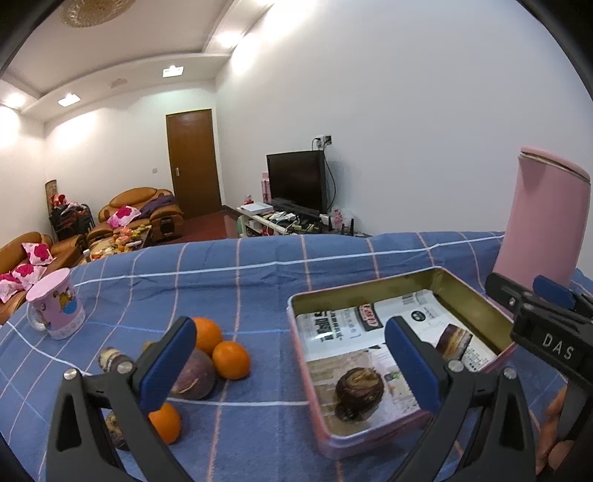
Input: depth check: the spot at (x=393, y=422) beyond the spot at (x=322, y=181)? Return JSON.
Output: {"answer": false}
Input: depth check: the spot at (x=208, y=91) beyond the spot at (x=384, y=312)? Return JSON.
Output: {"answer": true}
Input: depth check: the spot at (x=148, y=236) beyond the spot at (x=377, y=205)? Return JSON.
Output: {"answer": true}
